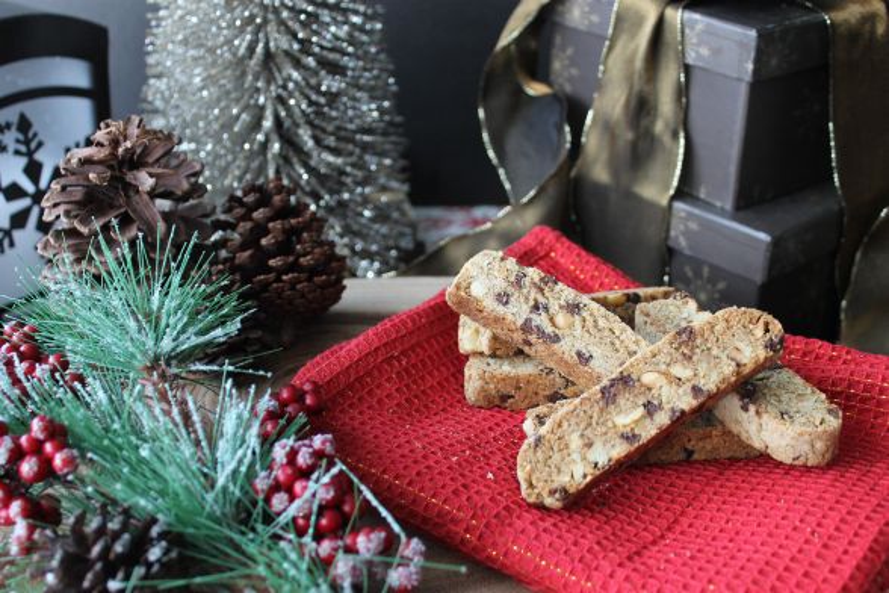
the brown crust of biscotti at pixel column 644, row 403, width
Tell me briefly.
=> I'd put it at 3.1 cm.
the pine cone at pixel column 123, row 195, width
Tell me briefly.
=> I'd put it at 7.7 cm.
Longest visible extent of the biscotti stack? Tell me briefly.
=> I make the biscotti stack about 15.4 cm.
